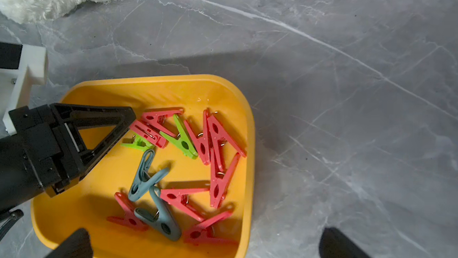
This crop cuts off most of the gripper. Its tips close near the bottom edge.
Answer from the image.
Am I, at my fingertips, closer than 0.2 metres to the clothespins at (188, 148)?
[A] Yes
[B] No
A

What distance along the pointing axis separates the jaws from the yellow box at (249, 157)?
[A] 0.139 metres
[B] 0.232 metres
[C] 0.083 metres
[D] 0.050 metres
C

Does aligning the hand with the yellow box at (249, 157) involve moving right?
[A] No
[B] Yes
B

